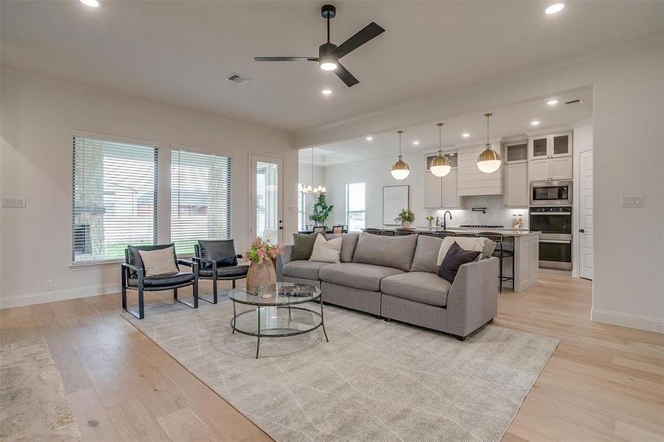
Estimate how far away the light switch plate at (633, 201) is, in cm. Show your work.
Edge pixels: (620, 201), (642, 201)
Physical span ≈ 23.1 cm
Span in the image = 642 - 620 = 22 px
Focal length ≈ 330 px
Distance from the camera = focal length × physical span / span in the image = 330 × 23.1 / 22 = 346.5 cm
